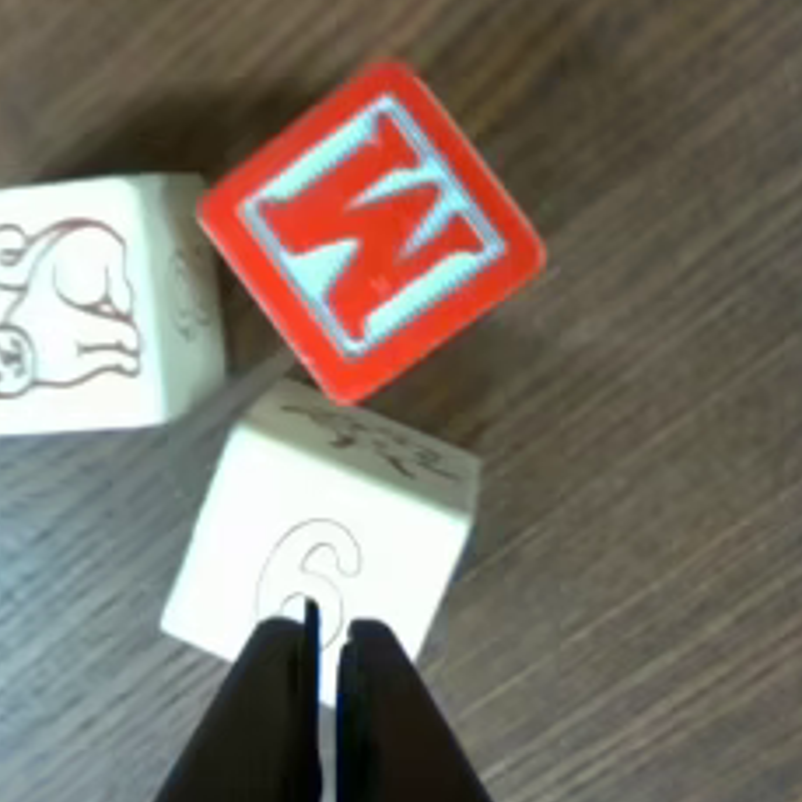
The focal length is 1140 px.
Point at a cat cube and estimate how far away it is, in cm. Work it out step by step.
Pixel: (341, 502)
Edges: (207, 498), (439, 596)
Apparent span = sqrt((439 - 207)**2 + (596 - 498)**2) = 252 px
Actual span ~ 3.0 cm
Depth = focal length * actual span / apparent span = 1140 * 3.0 / 252 = 13.6 cm
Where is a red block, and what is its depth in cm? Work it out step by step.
Pixel: (379, 243)
Edges: (293, 127), (447, 335)
Apparent span = sqrt((447 - 293)**2 + (335 - 127)**2) = 259 px
Actual span ~ 3.0 cm
Depth = focal length * actual span / apparent span = 1140 * 3.0 / 259 = 13.2 cm
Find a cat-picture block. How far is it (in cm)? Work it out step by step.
Pixel: (68, 264)
Edges: (58, 183), (85, 430)
Apparent span = sqrt((85 - 58)**2 + (430 - 183)**2) = 248 px
Actual span ~ 3.0 cm
Depth = focal length * actual span / apparent span = 1140 * 3.0 / 248 = 13.8 cm
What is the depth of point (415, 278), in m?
0.130
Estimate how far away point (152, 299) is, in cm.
13.6
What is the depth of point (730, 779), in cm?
15.9
